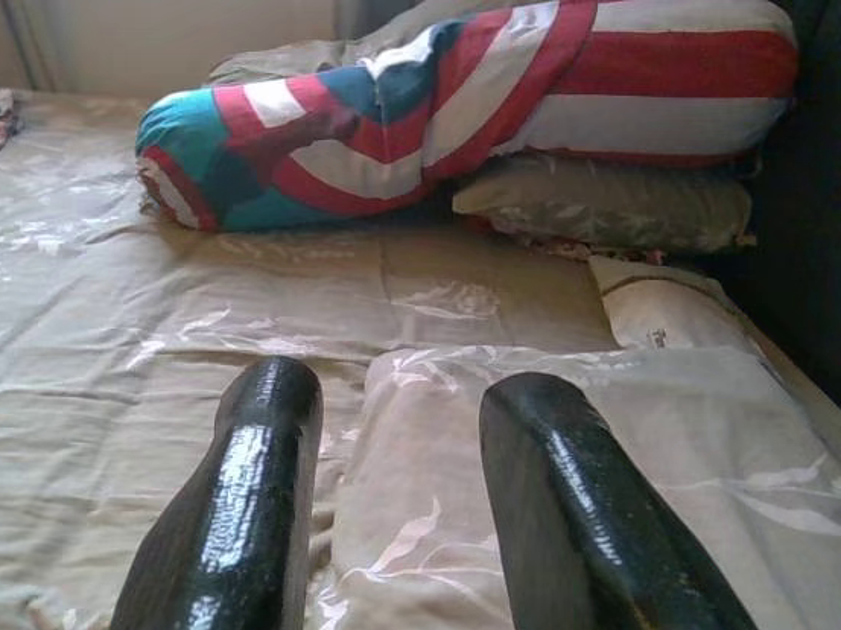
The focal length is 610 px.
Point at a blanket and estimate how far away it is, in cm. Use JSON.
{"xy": [683, 82], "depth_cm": 73.6}
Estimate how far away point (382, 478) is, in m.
0.467
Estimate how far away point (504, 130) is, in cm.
78.0
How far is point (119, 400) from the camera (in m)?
0.628
